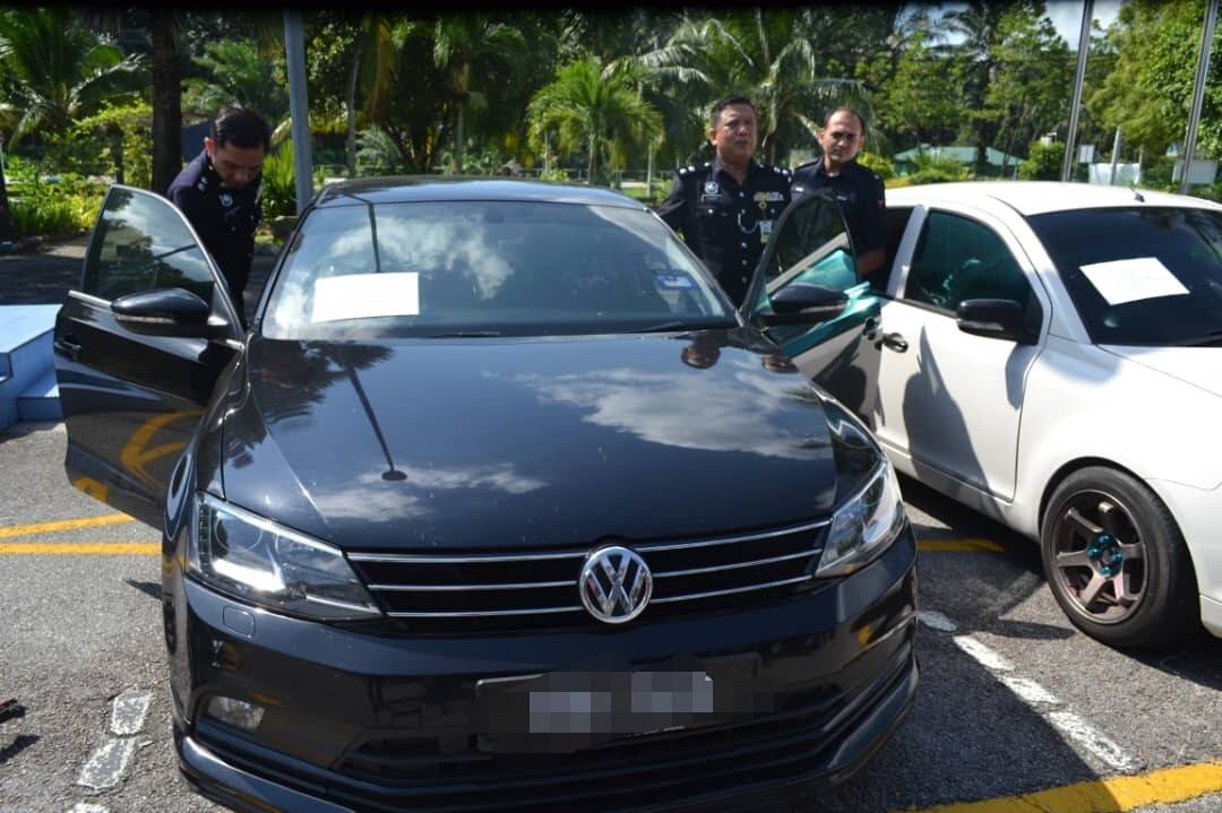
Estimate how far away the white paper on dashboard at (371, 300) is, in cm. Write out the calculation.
Opposite edges: (311, 300), (419, 292)
True span ~ 33.6 cm
Span in pixels = sqrt((419 - 311)**2 + (300 - 292)**2) = 108 px
Focal length ~ 1010 px
Depth = focal length * true span / span in pixels = 1010 * 33.6 / 108 = 314.2 cm
